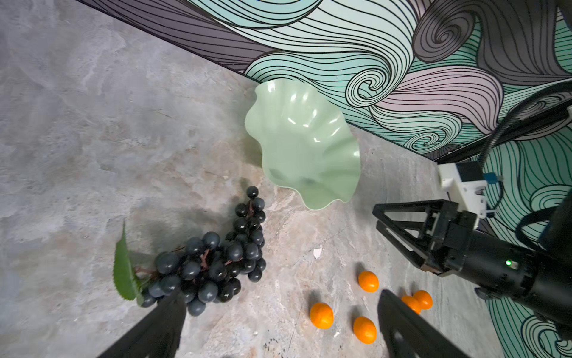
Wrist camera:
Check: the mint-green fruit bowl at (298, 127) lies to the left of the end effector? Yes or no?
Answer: no
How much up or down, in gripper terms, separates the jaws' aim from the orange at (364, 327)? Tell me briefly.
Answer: Should be 23.0 cm down.
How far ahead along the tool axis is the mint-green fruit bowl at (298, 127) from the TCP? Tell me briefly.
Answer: About 37.1 cm along the axis.
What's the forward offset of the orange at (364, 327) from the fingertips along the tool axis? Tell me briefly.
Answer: Roughly 11.8 cm.
